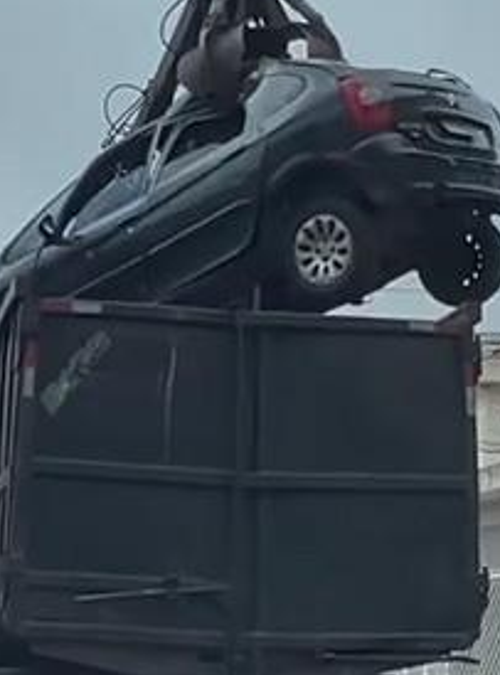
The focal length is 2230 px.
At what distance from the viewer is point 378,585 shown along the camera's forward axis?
45.3 ft

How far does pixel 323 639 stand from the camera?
13.6 meters

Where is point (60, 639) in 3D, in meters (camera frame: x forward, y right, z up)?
(13.45, -1.15, -1.83)

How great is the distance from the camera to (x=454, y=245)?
14.1 metres

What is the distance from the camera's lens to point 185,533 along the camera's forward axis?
44.6 ft

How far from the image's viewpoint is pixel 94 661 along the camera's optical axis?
13650 mm

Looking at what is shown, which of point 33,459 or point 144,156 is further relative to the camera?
point 144,156

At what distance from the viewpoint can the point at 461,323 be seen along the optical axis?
13.9 m

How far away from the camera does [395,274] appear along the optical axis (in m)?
14.2

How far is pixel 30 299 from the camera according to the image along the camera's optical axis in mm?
13440

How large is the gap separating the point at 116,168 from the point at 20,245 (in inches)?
57.0

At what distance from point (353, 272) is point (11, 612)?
2.95m

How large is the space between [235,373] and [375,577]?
61.0 inches

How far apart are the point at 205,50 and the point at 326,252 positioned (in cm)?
273

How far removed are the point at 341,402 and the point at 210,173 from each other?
65.8 inches

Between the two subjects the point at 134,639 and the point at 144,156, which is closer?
the point at 134,639

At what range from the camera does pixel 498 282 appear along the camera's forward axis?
47.4 ft

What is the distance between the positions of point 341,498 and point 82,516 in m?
1.60

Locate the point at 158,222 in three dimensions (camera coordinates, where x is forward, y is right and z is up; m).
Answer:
(14.41, -0.59, 0.73)

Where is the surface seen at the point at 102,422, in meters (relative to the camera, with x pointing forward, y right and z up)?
(13.53, -0.90, -0.51)
